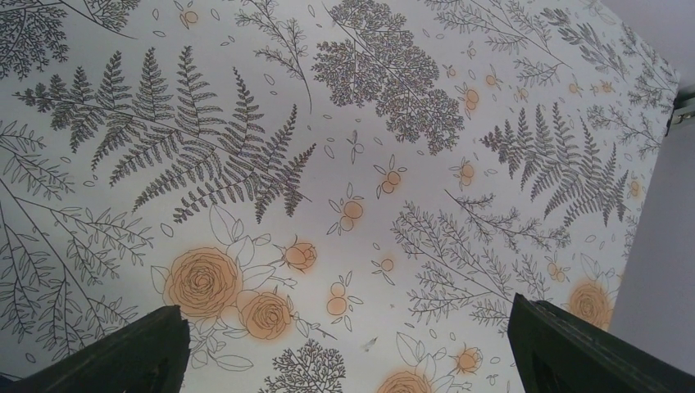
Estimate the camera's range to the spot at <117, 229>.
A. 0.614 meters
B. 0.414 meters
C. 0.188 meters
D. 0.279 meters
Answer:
C.
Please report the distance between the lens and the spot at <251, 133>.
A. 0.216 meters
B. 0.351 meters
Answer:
A.
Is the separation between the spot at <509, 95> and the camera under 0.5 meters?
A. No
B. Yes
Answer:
B.
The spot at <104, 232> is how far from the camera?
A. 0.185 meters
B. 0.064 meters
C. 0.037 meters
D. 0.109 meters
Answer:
A.
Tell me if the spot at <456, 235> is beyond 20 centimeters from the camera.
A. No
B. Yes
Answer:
B.
